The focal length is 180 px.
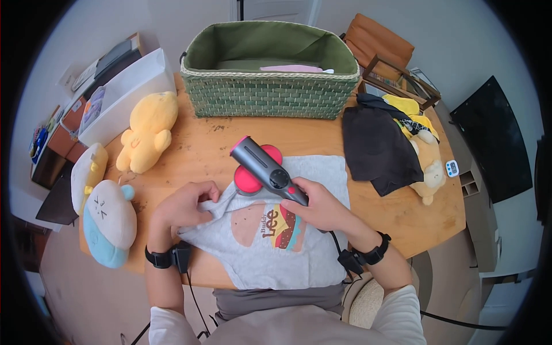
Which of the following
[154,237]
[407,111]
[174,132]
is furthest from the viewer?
[407,111]

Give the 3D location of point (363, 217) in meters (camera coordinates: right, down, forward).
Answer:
(0.205, 0.091, 0.391)

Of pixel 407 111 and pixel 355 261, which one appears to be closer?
pixel 355 261

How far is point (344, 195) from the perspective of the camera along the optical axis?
15.72 inches

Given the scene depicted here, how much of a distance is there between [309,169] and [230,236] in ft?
0.774

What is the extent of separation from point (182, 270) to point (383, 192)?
52.2 cm

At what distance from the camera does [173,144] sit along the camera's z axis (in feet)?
1.343

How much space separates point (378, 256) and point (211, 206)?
1.138 ft

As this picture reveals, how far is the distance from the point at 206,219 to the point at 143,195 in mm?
223

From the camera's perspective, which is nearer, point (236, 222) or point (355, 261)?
point (355, 261)

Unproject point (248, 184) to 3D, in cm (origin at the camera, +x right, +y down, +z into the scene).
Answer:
(-6.3, 0.8, 34.6)

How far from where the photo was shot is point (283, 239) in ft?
1.190

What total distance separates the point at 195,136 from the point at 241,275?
0.358 metres

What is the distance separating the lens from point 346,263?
1.000 feet

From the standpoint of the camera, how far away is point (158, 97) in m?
0.337

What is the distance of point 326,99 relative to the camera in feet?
1.232

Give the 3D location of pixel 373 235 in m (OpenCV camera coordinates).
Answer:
(0.174, 0.103, 0.283)

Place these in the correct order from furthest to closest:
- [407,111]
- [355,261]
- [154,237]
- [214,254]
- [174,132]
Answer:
[407,111] → [174,132] → [214,254] → [355,261] → [154,237]

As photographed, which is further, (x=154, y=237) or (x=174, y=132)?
(x=174, y=132)

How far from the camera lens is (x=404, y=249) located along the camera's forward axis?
38.6cm

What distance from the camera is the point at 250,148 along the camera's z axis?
1.044 ft

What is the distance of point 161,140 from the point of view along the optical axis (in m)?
0.336

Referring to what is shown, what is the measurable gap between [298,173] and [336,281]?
0.909 feet
